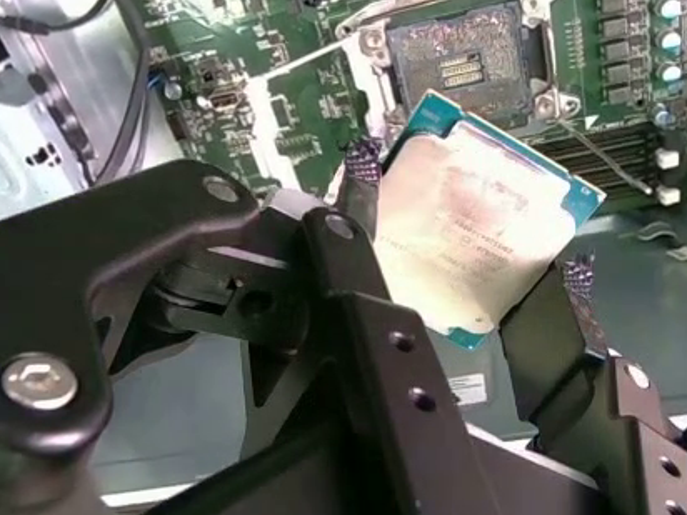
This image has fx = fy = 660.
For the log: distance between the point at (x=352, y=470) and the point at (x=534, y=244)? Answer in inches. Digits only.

3.3

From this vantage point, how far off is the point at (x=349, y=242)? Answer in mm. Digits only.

109

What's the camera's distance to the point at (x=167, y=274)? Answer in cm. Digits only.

10.0

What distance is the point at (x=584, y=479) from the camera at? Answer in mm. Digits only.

89

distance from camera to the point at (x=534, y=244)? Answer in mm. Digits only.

142

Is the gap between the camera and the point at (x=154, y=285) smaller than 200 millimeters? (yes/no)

Yes.

